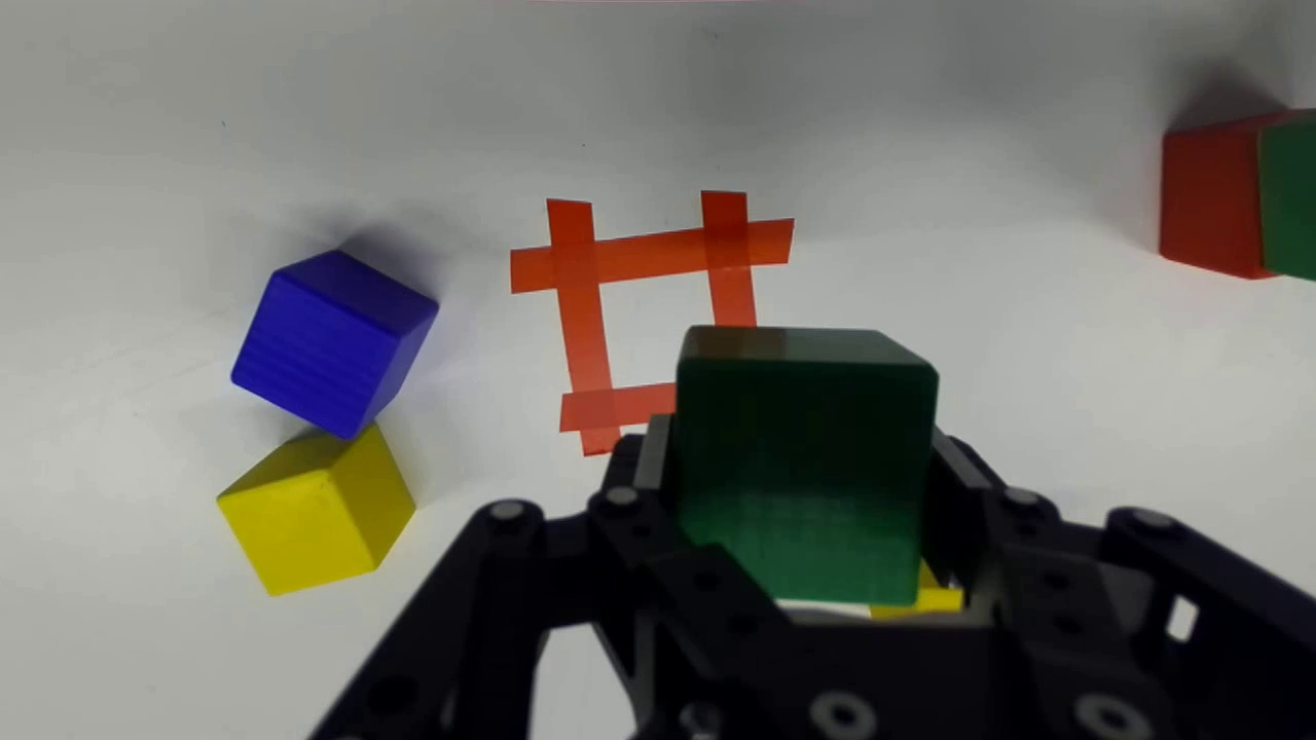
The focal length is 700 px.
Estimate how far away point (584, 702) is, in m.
0.371
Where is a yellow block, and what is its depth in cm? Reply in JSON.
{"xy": [308, 520], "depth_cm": 28.2}
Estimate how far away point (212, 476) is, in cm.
33.4
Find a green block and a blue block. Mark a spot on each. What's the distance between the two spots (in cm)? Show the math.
Green block: pixel (811, 482), depth: about 14.3 cm
Blue block: pixel (328, 344), depth: about 25.8 cm
Offset across the image: about 15.4 cm
Depth offset = 25.8 - 14.3 = 11.5 cm
Total distance = sqrt(offset across the image^2 + depth offset^2) = sqrt(15.4^2 + 11.5^2) = 19.2 cm
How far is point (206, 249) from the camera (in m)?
0.299
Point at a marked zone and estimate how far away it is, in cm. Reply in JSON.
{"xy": [651, 254], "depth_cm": 29.6}
